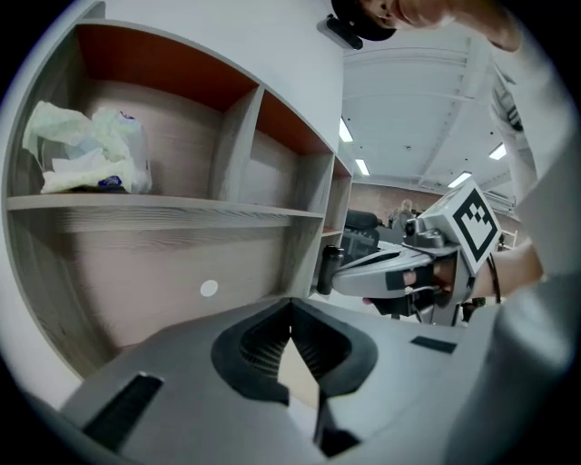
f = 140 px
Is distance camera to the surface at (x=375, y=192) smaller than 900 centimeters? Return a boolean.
true
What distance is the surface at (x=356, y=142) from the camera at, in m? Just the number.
2.744
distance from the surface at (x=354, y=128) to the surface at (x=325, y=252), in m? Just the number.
2.995
